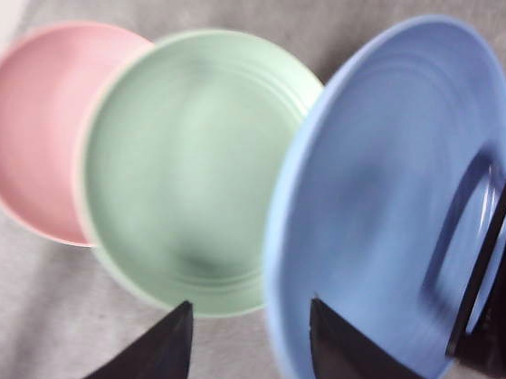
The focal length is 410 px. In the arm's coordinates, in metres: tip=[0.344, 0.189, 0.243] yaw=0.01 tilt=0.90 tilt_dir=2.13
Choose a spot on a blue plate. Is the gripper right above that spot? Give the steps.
Blue plate: pixel (401, 156)
Where the gripper would land: (288, 321)
Error right in the image ~ 0.031 m
Error up in the image ~ 0.090 m
Image right, in the arm's axes = (cos(yaw), sin(yaw)) = (cos(0.01), sin(0.01)) = (1.000, 0.010)
Image up, in the arm's axes = (-sin(yaw), cos(yaw)) = (-0.010, 1.000)
Move = error right * image right + error up * image up = 0.031 * (1.000, 0.010) + 0.090 * (-0.010, 1.000) = (0.030, 0.090) m
New position = tip + move = (0.344, 0.189) + (0.030, 0.090) = (0.374, 0.279) m
Length of the move = sqrt(0.030**2 + 0.090**2) = 0.095 m
Lined up (within 0.02 m)? 0.095 >= 0.02, so no
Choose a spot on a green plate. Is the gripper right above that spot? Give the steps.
Green plate: pixel (190, 135)
Where the gripper would land: (288, 321)
Error right in the image ~ -0.114 m
Error up in the image ~ 0.147 m
Image right, in the arm's axes = (cos(yaw), sin(yaw)) = (cos(0.01), sin(0.01)) = (1.000, 0.010)
Image up, in the arm's axes = (-sin(yaw), cos(yaw)) = (-0.010, 1.000)
Move = error right * image right + error up * image up = -0.114 * (1.000, 0.010) + 0.147 * (-0.010, 1.000) = (-0.115, 0.146) m
New position = tip + move = (0.344, 0.189) + (-0.115, 0.146) = (0.229, 0.335) m
Length of the move = sqrt((-0.115)**2 + 0.146**2) = 0.186 m
Lined up (within 0.02 m)? 0.186 >= 0.02, so no
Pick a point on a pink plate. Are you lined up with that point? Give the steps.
Pink plate: pixel (39, 92)
Where the gripper would land: (288, 321)
Error right in the image ~ -0.269 m
Error up in the image ~ 0.223 m
Image right, in the arm's axes = (cos(yaw), sin(yaw)) = (cos(0.01), sin(0.01)) = (1.000, 0.010)
Image up, in the arm's axes = (-sin(yaw), cos(yaw)) = (-0.010, 1.000)
Move = error right * image right + error up * image up = -0.269 * (1.000, 0.010) + 0.223 * (-0.010, 1.000) = (-0.271, 0.220) m
New position = tip + move = (0.344, 0.189) + (-0.271, 0.220) = (0.073, 0.409) m
Length of the move = sqrt((-0.271)**2 + 0.220**2) = 0.349 m
Lined up (within 0.02 m)? 0.349 >= 0.02, so no
